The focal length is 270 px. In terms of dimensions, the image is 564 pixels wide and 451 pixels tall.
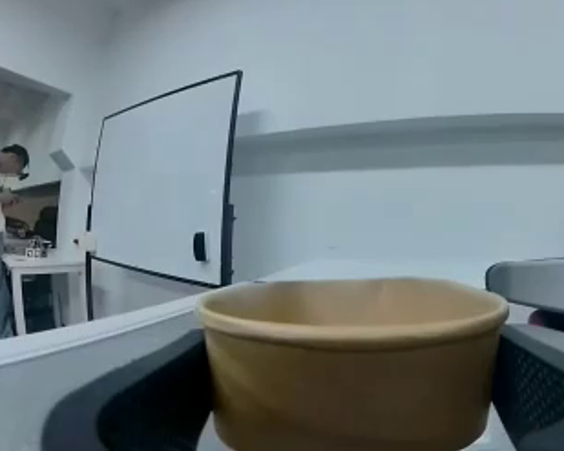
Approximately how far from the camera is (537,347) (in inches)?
1.94

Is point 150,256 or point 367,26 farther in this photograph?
point 150,256

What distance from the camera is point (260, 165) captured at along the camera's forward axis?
4.740ft

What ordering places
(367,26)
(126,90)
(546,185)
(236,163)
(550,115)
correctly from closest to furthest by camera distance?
(550,115) < (546,185) < (367,26) < (236,163) < (126,90)

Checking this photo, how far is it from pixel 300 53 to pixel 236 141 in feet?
1.782

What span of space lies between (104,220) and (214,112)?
3.356 ft

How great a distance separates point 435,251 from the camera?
0.998 metres

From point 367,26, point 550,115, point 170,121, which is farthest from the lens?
point 170,121

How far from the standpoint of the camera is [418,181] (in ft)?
3.387

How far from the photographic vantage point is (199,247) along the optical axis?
113.5cm

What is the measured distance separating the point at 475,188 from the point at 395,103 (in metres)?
0.484

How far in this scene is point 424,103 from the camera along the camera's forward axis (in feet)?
2.888

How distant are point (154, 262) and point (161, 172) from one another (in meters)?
0.428

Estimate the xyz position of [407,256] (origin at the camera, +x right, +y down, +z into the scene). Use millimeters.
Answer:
(514, 139, 1057)

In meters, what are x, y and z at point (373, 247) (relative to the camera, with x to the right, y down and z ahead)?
(0.386, 0.099, 1.134)

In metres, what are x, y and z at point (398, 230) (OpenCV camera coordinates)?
(0.483, 0.029, 1.078)

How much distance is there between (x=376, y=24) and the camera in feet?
3.231

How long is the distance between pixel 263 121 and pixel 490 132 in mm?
1021

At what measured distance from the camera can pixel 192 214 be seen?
1.205m

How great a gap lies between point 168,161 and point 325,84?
82.2 centimetres

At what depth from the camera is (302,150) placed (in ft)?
4.328

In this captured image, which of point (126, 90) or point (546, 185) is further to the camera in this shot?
point (126, 90)

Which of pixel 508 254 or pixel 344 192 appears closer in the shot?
pixel 508 254
